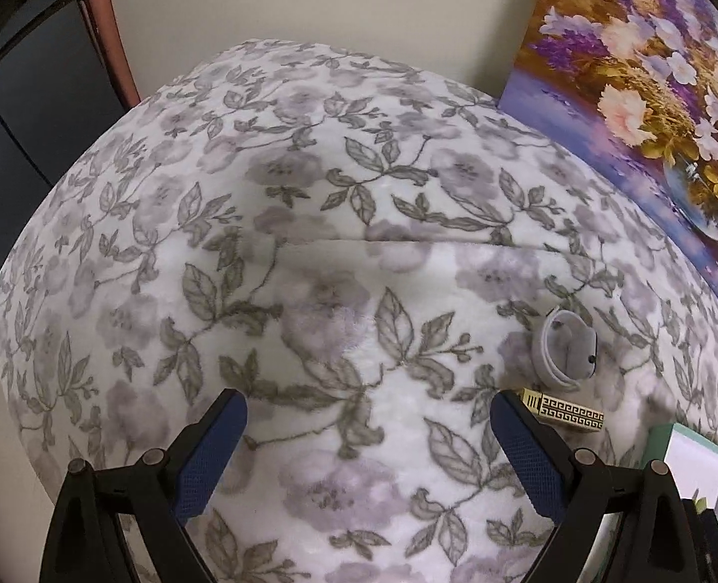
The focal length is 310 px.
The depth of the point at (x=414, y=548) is 14 cm.
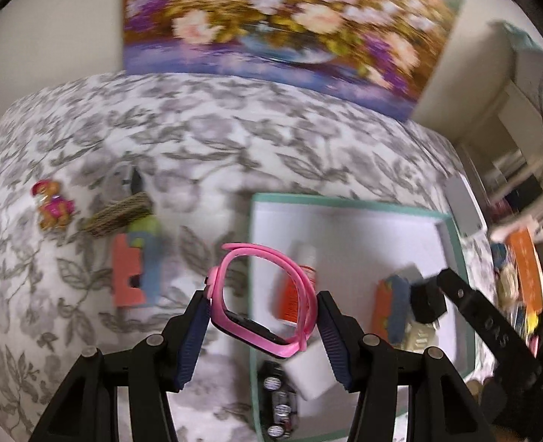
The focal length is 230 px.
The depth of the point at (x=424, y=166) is 35 cm.
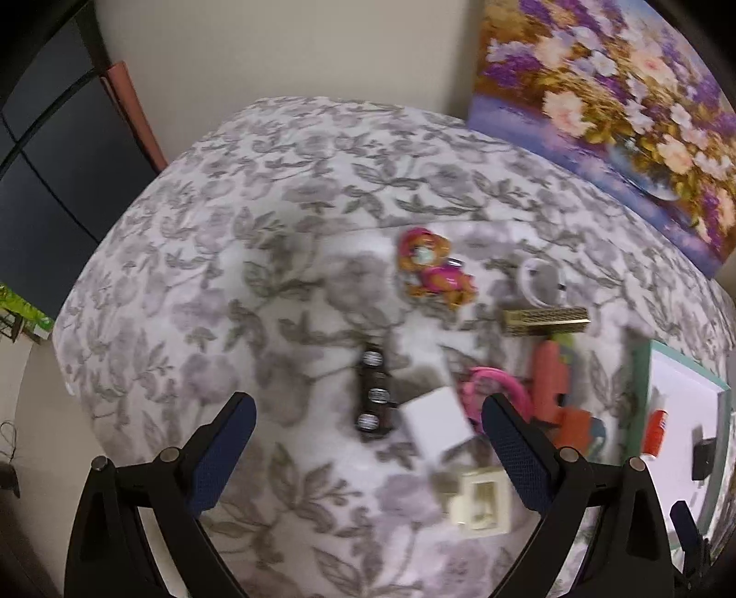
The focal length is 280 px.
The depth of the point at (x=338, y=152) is 35 cm.
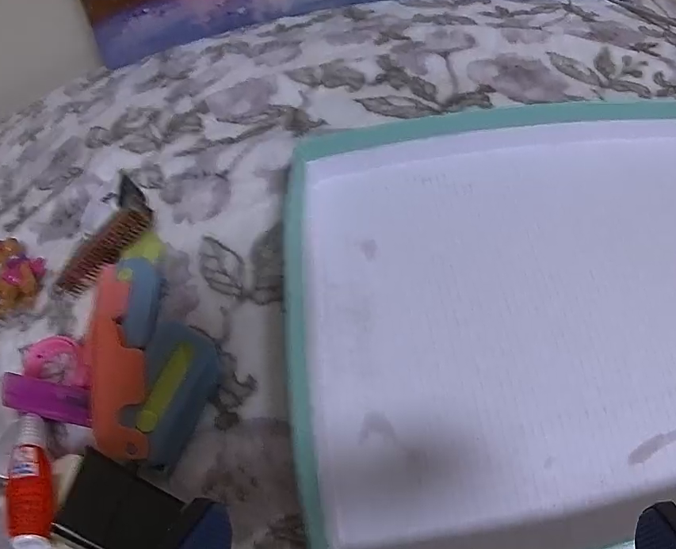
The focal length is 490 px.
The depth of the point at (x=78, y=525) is 16 cm.
